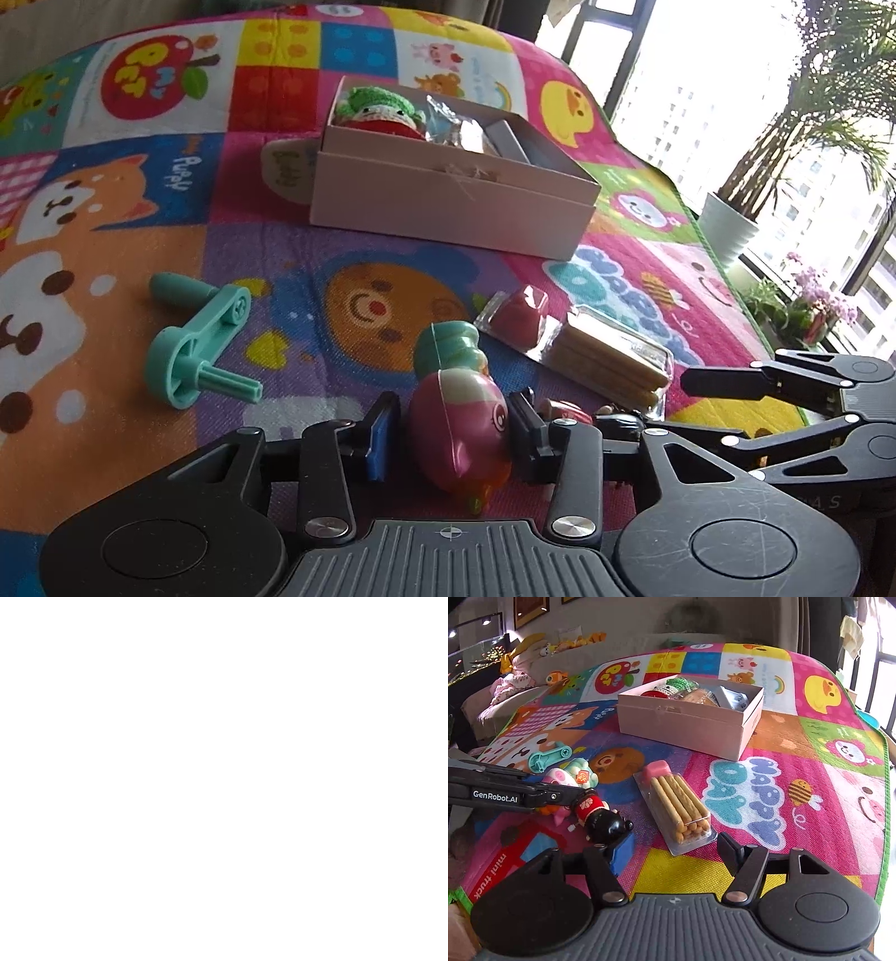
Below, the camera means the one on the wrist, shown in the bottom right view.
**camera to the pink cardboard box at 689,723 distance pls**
Roughly 26.2 cm.

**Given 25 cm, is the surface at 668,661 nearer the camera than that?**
no

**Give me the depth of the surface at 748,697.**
37.6 cm or so.

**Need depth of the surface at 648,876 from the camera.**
Around 14.7 cm.

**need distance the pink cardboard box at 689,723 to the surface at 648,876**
Approximately 19.3 cm.

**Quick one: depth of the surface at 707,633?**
The depth is 100.2 cm.

